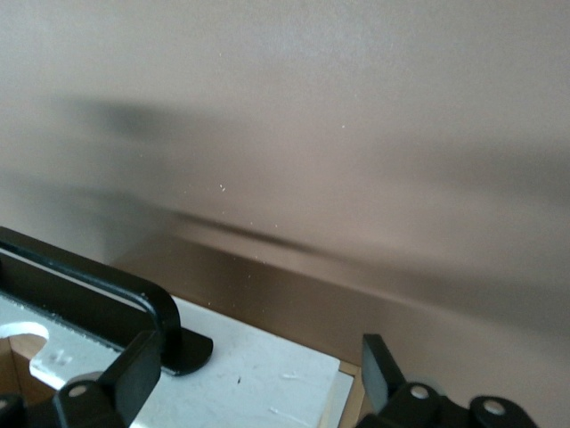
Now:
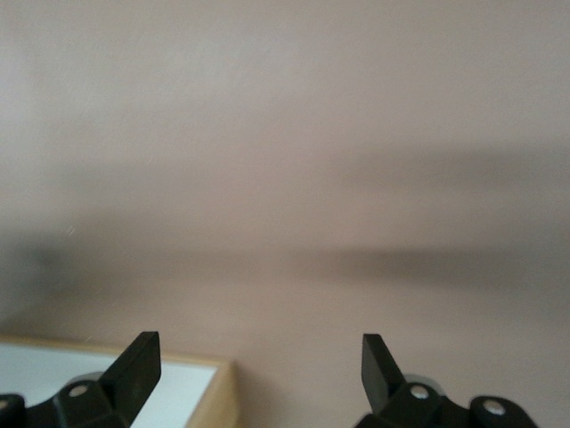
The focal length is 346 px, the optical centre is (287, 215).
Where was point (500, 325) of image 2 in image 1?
out of view
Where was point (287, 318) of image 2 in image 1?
[461, 351]
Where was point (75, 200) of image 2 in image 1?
[237, 161]
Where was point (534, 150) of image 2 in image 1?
out of view
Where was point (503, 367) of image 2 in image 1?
out of view
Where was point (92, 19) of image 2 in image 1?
out of view
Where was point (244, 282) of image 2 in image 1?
[421, 298]
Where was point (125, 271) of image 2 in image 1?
[274, 251]
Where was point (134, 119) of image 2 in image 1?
[342, 78]
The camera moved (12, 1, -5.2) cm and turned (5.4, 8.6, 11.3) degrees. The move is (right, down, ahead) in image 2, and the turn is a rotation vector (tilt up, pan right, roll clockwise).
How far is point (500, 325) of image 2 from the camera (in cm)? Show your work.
Match in image 1: out of view, so can't triangulate
Depth ≈ 29.6 cm
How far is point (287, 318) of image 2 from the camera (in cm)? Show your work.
Match in image 1: (461, 351)
Lens distortion: small
With the camera's turn undone = (461, 351) rotated by (-5.4, -8.6, -11.3) degrees = (430, 348)
Shift in x = 430 − 287 = 143 px
Pixels from centre = 430 − 287 = 143 px
Depth = (focal length × move right − pixels from centre × move ahead) ÷ shift = (346 × 12 − 143 × (-5.2)) ÷ 143 = (4152 − (-743.6)) ÷ 143 = 4895.6 ÷ 143 = 34.2 cm
